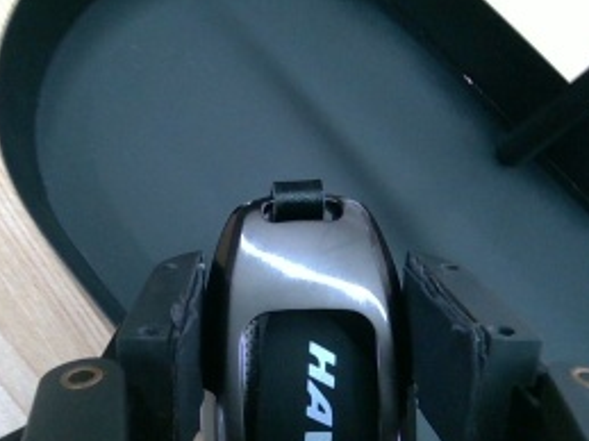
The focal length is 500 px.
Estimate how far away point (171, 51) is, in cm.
18.5
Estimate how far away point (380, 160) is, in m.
0.179
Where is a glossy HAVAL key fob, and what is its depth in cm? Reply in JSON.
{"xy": [308, 414], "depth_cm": 8.5}
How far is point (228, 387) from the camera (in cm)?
8.7
